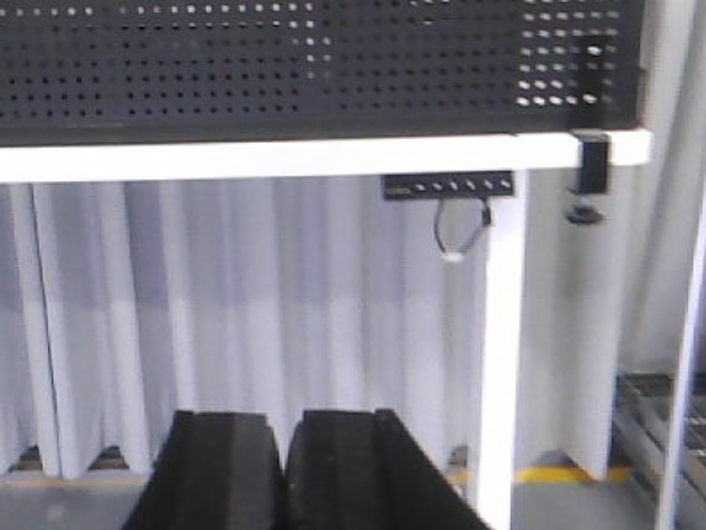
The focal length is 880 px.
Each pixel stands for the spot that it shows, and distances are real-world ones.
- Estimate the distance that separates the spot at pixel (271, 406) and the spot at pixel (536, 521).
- 52.6 centimetres
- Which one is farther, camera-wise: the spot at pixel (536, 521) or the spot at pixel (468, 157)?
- The spot at pixel (536, 521)
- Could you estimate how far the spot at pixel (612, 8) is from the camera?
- 85.8 centimetres
